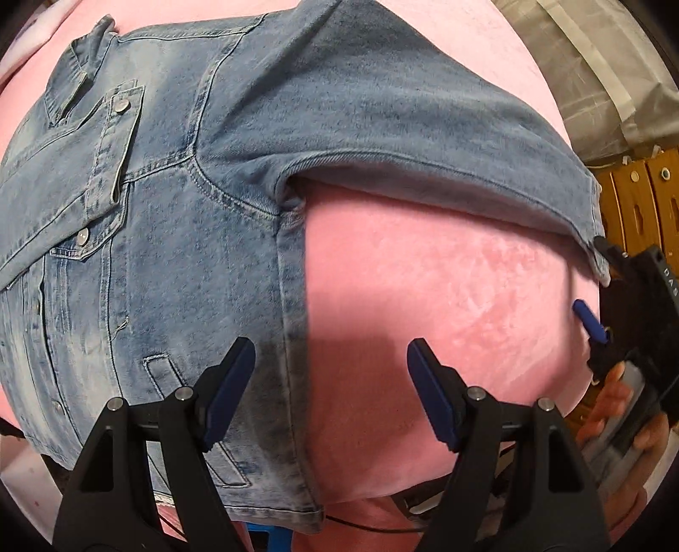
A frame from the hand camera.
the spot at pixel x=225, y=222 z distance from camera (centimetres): 29.2
